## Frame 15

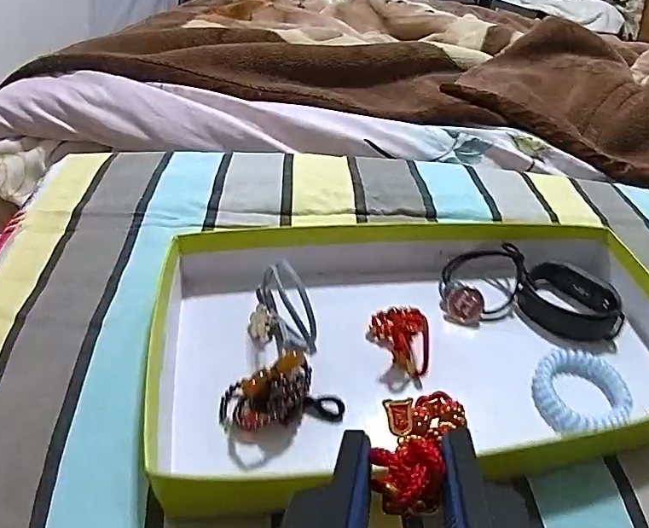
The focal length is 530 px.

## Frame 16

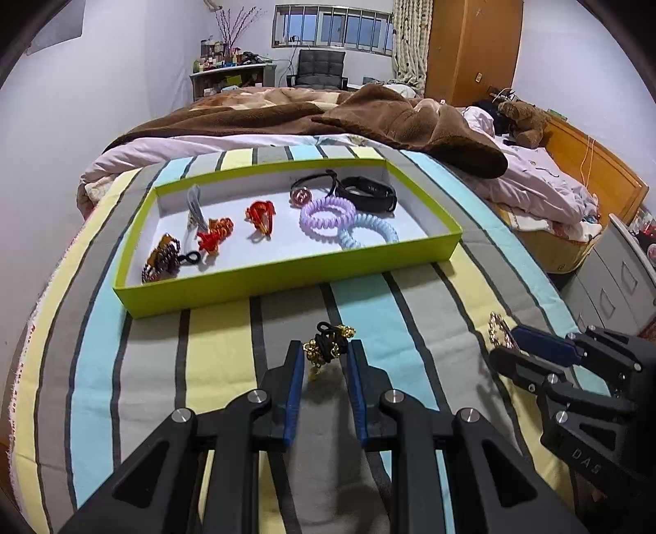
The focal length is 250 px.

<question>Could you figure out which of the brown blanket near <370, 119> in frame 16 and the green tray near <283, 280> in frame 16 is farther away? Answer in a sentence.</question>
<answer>Out of the brown blanket near <370, 119> in frame 16 and the green tray near <283, 280> in frame 16, the one further from the camera is the brown blanket.</answer>
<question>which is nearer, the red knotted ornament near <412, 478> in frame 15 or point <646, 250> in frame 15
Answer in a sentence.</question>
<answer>Between the red knotted ornament near <412, 478> in frame 15 and point <646, 250> in frame 15, the one closer to the camera is the red knotted ornament near <412, 478> in frame 15.</answer>
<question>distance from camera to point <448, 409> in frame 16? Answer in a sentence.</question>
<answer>Measured from the camera, point <448, 409> in frame 16 is 12.7 centimeters away.</answer>
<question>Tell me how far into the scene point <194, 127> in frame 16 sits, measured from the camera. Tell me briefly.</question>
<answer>Point <194, 127> in frame 16 sits 52.2 centimeters from the camera.</answer>
